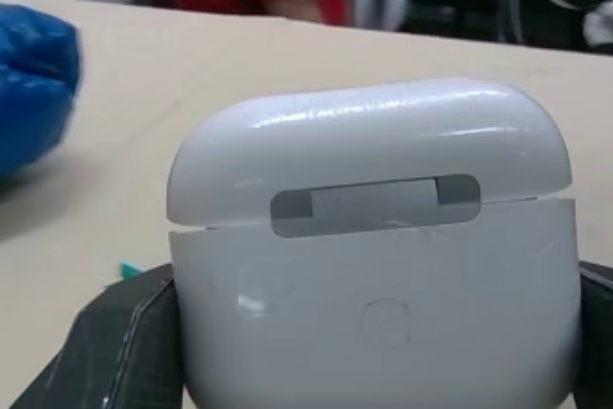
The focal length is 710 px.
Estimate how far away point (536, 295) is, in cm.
8.6
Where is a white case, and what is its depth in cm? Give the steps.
Pixel: (405, 321)
Edges: (177, 289), (575, 250)
Apparent size = √((575 - 177)² + (289 - 250)²) = 400 px
Physical size ≈ 5.0 cm
Depth = focal length · physical size / apparent size = 710 · 5.0 / 400 = 8.9 cm
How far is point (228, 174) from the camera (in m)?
0.084
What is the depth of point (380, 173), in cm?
8.5
